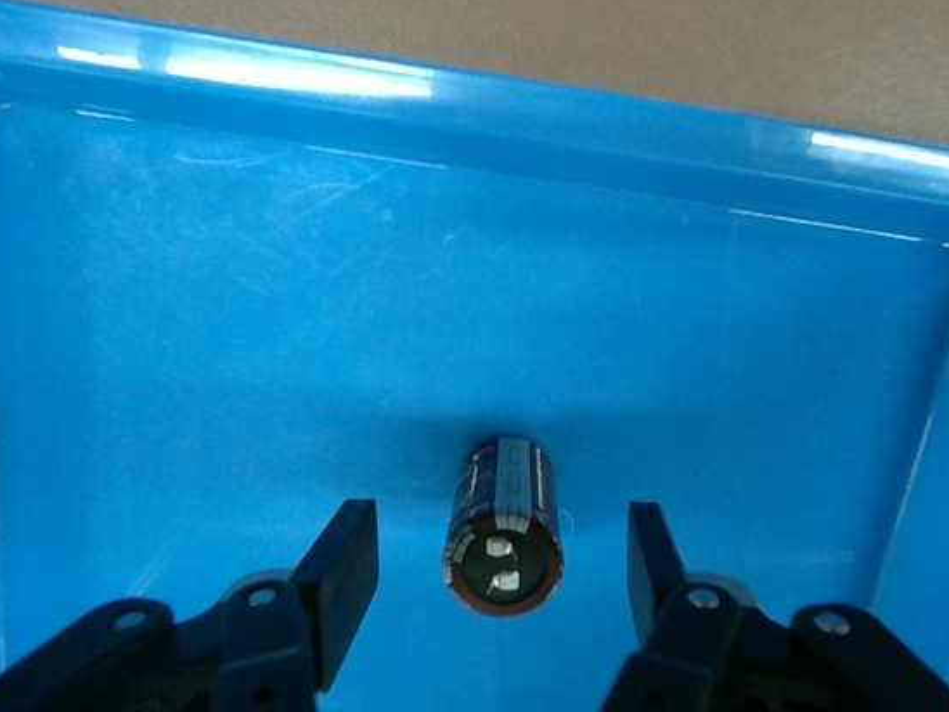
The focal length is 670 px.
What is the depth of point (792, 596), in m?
0.225
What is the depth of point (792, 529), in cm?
21.9
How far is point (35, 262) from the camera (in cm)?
18.9
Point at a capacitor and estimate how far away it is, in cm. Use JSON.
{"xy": [503, 525], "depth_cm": 16.3}
